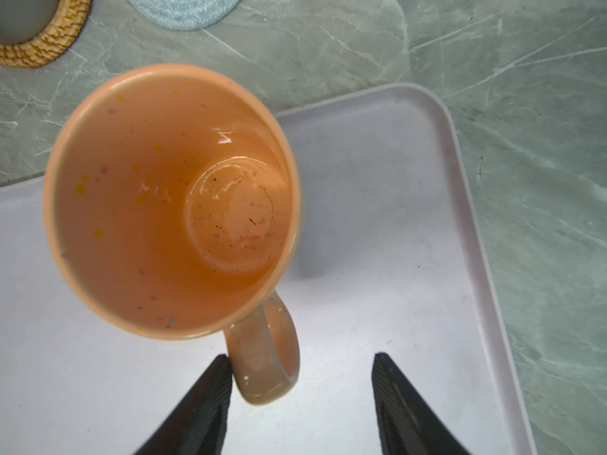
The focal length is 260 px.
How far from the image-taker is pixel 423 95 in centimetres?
16.7

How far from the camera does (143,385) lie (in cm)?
18.2

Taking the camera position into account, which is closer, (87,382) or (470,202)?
(470,202)

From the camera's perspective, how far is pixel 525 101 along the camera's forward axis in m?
0.177

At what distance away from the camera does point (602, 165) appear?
0.175 metres

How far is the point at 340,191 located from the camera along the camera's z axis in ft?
0.583

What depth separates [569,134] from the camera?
0.176 metres

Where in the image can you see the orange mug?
(171, 197)

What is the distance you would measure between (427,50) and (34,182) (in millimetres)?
291

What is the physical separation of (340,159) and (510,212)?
0.121 m

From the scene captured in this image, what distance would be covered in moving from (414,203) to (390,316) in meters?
0.074

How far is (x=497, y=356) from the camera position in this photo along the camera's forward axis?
168mm

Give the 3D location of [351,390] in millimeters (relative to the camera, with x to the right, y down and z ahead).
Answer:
(32, 103, 176)

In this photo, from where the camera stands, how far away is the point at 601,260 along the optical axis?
0.571 feet

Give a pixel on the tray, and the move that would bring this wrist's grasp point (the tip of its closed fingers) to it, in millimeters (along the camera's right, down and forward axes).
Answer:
(400, 220), offset (68, -53, 80)

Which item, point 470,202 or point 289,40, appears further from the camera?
point 289,40

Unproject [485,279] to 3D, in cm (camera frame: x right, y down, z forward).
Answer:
(11.6, 3.1, 16.4)

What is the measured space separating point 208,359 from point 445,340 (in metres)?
0.162
